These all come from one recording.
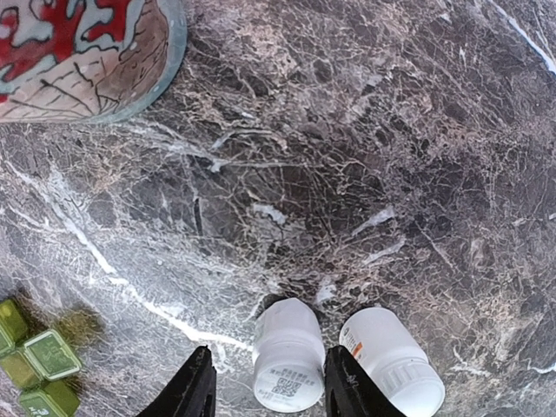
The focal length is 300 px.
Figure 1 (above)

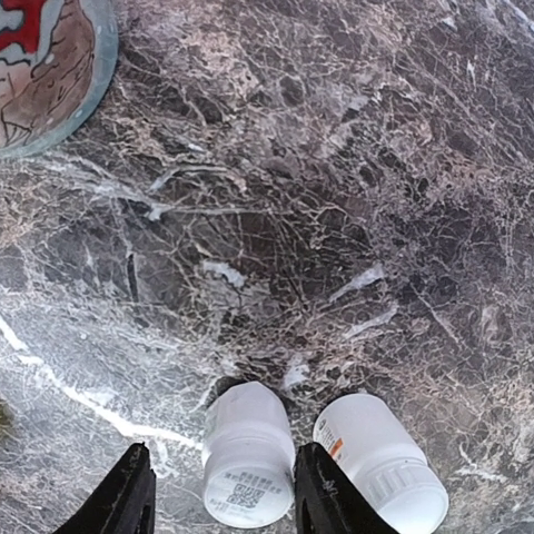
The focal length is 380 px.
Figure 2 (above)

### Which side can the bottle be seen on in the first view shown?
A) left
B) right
B

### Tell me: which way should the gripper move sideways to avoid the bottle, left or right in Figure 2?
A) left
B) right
A

